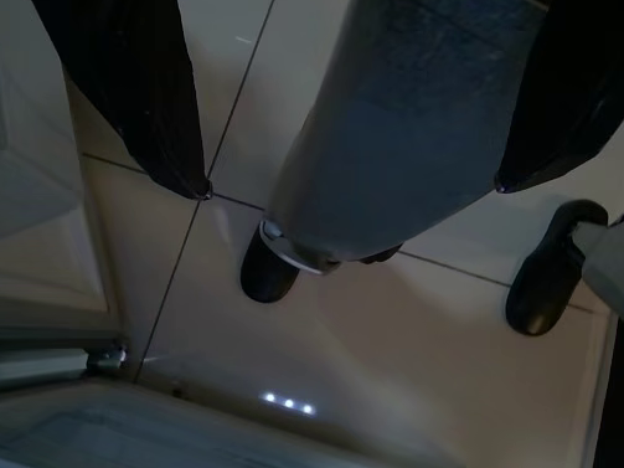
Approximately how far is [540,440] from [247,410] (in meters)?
0.36

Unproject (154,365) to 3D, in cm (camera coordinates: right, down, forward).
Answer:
(-19.0, 16.0, 58.3)

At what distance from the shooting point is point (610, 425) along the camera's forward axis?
1.926 feet

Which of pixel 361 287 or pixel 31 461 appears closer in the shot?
pixel 31 461

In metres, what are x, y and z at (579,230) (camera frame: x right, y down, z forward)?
(0.313, -0.004, 0.574)

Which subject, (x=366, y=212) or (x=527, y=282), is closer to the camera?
(x=366, y=212)

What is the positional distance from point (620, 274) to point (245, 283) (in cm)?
38.9

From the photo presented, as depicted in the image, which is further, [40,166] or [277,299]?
[277,299]

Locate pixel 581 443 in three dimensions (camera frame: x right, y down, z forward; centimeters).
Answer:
(33.1, 25.7, 58.7)

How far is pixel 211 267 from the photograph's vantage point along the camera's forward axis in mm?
609

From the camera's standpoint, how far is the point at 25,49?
0.846 feet

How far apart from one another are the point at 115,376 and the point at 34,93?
0.41 m

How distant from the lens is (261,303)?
60.4 cm

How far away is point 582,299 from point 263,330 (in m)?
0.41

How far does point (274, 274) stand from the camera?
59.3cm

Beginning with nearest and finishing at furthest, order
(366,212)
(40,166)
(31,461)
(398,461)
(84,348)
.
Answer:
1. (366,212)
2. (40,166)
3. (31,461)
4. (84,348)
5. (398,461)

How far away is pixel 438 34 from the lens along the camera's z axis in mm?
107

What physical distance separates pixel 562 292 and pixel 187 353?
46.2cm

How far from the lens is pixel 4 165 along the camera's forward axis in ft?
0.72

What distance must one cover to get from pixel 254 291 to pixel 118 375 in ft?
0.62

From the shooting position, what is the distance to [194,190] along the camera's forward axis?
11.4 cm

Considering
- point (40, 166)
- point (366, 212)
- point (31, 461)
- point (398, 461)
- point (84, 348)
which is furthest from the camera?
point (398, 461)

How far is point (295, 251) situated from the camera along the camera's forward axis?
1.014 ft
